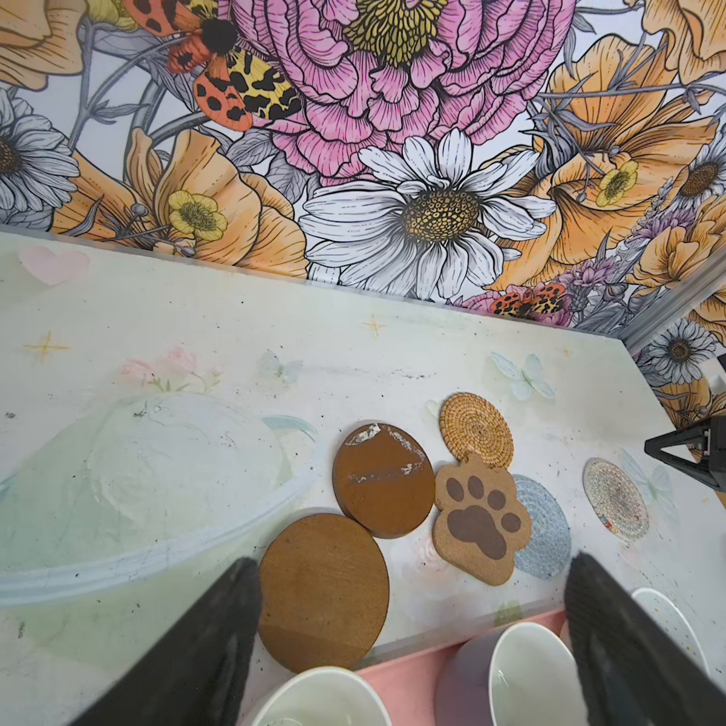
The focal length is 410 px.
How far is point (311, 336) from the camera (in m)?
0.49
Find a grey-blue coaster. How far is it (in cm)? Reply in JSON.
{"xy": [546, 555], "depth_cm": 45.6}
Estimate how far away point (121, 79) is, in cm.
34.7
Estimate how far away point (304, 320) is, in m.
0.50
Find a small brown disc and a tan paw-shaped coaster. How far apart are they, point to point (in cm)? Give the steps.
Small brown disc: at (384, 475), depth ≈ 41.4 cm
Tan paw-shaped coaster: at (481, 533), depth ≈ 42.8 cm
Gap across the image ≈ 11.8 cm
Depth gap = 42.8 - 41.4 = 1.4 cm
Straight-line distance = √(gap across the image² + depth gap²) = √(11.8² + 1.4²) = 11.9 cm
